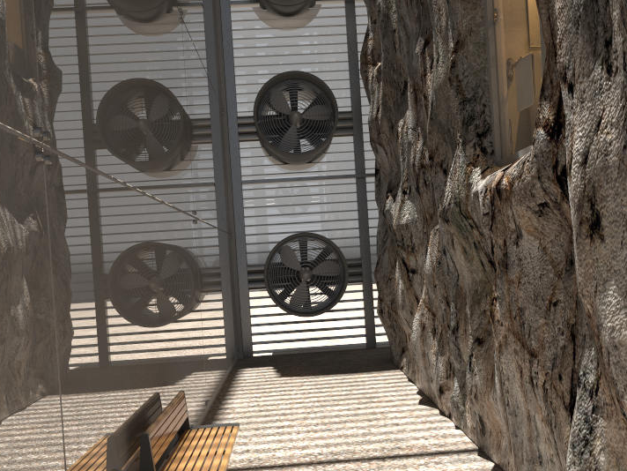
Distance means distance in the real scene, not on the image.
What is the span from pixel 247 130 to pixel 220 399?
6768mm

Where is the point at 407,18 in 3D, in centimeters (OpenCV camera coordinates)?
(118, -272, 990)

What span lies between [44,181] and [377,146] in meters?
10.0

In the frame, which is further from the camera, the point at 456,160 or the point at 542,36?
the point at 456,160

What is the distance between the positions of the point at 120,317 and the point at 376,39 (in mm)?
9496

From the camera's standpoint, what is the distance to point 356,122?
16278 mm

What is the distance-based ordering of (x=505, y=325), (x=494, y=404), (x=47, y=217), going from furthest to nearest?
(x=494, y=404) > (x=505, y=325) > (x=47, y=217)

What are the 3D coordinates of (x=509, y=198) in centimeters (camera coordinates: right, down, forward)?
(138, -26, 548)

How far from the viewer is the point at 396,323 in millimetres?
13037

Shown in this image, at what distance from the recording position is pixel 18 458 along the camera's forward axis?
3.23 metres

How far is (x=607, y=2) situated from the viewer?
152 inches

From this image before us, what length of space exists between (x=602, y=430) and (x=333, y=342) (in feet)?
40.1

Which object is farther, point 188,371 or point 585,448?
point 188,371

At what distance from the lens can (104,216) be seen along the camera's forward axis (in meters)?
5.07

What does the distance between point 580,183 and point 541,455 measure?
95.2 inches

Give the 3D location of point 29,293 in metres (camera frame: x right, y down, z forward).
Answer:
(-1.27, 0.26, 3.53)

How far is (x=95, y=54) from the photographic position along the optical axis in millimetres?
5172

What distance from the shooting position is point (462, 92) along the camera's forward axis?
22.7 ft

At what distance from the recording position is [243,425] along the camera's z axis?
918cm

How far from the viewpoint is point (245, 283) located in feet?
52.8

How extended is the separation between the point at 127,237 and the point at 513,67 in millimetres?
3422

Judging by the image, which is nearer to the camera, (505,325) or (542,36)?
(542,36)

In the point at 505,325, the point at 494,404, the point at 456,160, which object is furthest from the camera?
the point at 456,160
